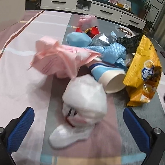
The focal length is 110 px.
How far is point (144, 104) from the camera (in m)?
0.210
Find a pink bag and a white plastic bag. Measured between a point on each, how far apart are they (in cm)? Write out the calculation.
Pink bag: at (61, 58), depth ≈ 10.6 cm
White plastic bag: at (84, 100), depth ≈ 11.7 cm
Offset in the image plane ≈ 4.9 cm
Depth offset = 11.7 - 10.6 = 1.1 cm
Straight-line distance = sqrt(offset in the image plane^2 + depth offset^2) = sqrt(4.9^2 + 1.1^2) = 5.0 cm
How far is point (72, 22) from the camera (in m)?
0.412
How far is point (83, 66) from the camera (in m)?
0.247
